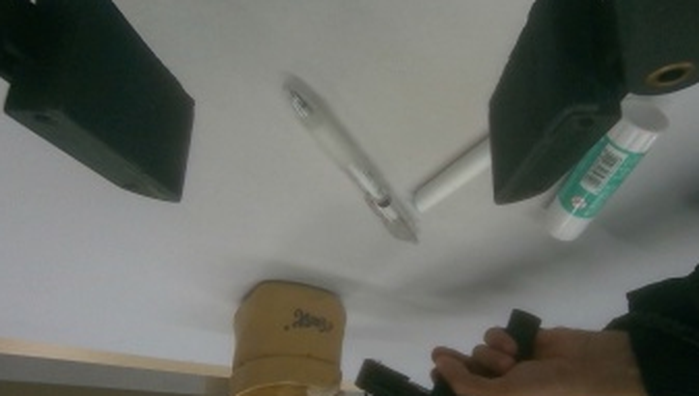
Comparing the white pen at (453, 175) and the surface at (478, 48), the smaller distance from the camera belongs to the surface at (478, 48).
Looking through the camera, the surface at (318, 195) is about 0.264 m away.
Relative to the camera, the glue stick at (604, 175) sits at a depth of 0.233 m.
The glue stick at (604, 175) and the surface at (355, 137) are 0.135 m apart.
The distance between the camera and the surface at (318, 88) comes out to 0.203 m.
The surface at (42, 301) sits 0.339 m from the camera.
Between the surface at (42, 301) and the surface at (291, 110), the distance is 0.259 m.
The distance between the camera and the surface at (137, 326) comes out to 0.387 m.
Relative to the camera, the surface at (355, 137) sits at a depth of 0.230 m.
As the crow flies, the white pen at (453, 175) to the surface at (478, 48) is 0.075 m.
